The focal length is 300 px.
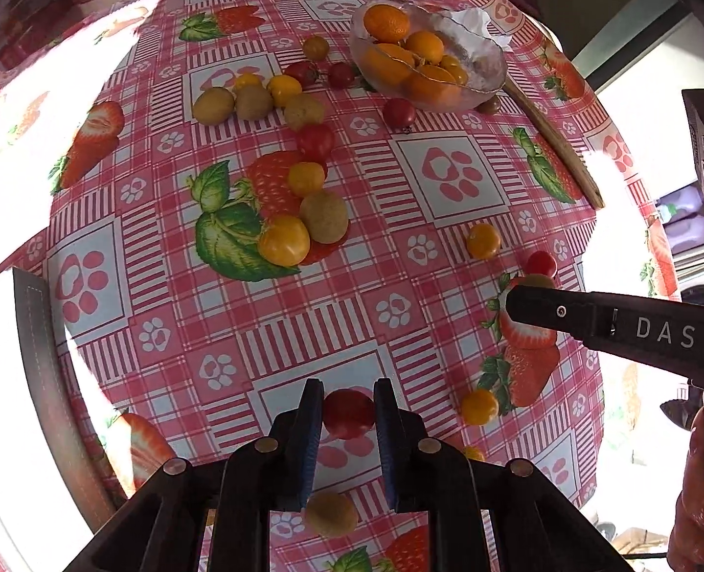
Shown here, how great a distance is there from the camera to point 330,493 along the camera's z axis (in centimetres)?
12.5

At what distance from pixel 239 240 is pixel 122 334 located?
0.080m

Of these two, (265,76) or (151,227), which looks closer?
(151,227)

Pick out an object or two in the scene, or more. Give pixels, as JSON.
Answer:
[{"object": "red cherry tomato", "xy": [347, 412]}, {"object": "dark strip", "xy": [47, 382]}]

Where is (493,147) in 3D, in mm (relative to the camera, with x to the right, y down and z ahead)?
(115, -116, 211)

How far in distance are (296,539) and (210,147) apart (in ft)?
0.754

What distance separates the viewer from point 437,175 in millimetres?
186

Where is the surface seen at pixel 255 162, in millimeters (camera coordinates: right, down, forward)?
(-56, -73, 160)

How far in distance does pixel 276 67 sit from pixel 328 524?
29.7cm

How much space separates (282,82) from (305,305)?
0.144 m

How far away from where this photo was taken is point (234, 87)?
161mm

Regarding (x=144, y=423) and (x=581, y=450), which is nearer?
(x=144, y=423)

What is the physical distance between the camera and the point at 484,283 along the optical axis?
0.174 meters

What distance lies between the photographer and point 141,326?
0.124m

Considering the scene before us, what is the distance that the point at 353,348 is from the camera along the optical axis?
5.79 inches

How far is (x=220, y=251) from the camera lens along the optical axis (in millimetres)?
144

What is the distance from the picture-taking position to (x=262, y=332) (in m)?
0.140

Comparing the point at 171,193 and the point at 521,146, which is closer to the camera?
the point at 171,193
